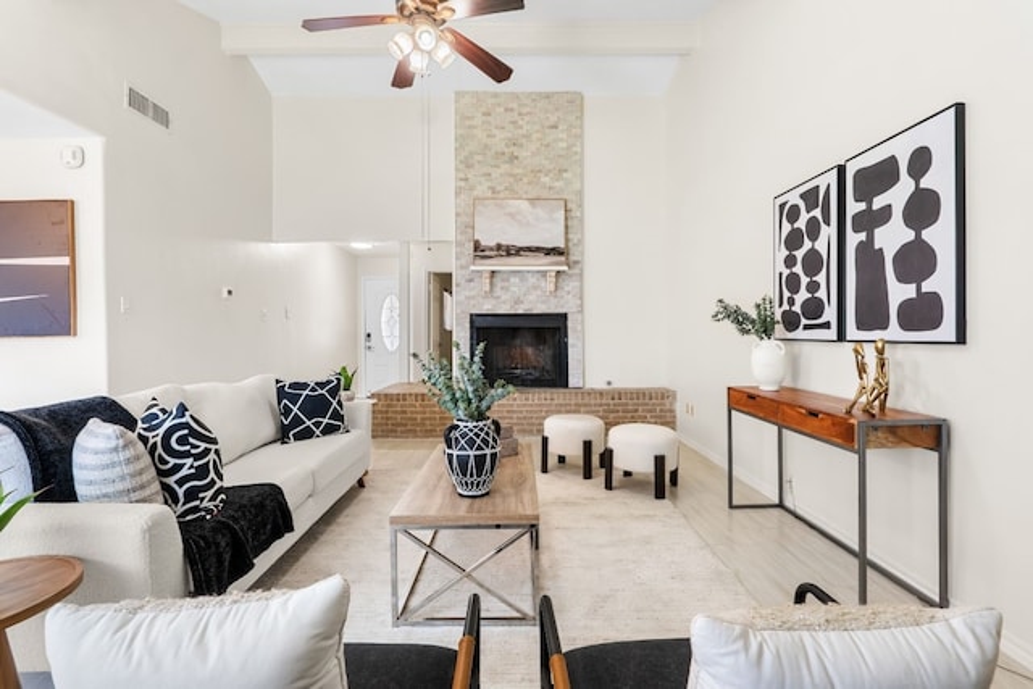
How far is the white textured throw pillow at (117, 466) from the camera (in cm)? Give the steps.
Endpoints: (71, 469), (155, 469)
Physical span ≈ 28.0 cm
Apparent span = 155 - 71 = 84 px
Focal length ≈ 520 px
Distance = focal length · physical span / apparent span = 520 · 28.0 / 84 = 173.3 cm
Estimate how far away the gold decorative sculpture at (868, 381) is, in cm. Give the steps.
Endpoints: (878, 339), (871, 416)
Physical span ≈ 33.3 cm
Apparent span = √((878 - 871)² + (416 - 339)²) = 77 px
Distance = focal length · physical span / apparent span = 520 · 33.3 / 77 = 224.9 cm
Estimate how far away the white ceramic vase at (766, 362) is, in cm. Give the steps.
Endpoints: (768, 339), (768, 390)
Physical span ≈ 30.5 cm
Apparent span = 390 - 339 = 51 px
Distance = focal length · physical span / apparent span = 520 · 30.5 / 51 = 311.0 cm
